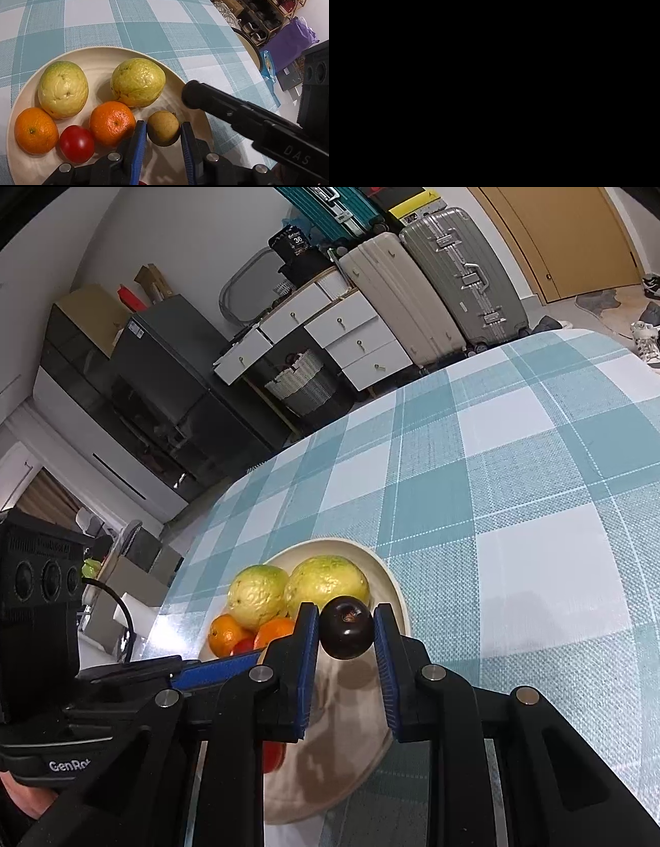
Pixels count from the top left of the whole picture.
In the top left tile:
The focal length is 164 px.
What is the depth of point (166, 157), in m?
0.15
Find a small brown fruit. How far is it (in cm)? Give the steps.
Location: (162, 130)
Opposite edges: (163, 110), (163, 147)
Apparent size = 147 − 110 = 37 px
Actual size ≈ 2.8 cm
Distance = focal length × actual size ÷ apparent size = 164 × 2.8 ÷ 37 = 12.4 cm
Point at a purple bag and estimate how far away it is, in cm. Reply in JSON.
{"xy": [290, 42], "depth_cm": 101.3}
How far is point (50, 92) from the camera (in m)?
0.10
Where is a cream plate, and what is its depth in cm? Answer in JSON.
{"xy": [99, 56], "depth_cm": 16.1}
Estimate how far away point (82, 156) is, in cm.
10.7
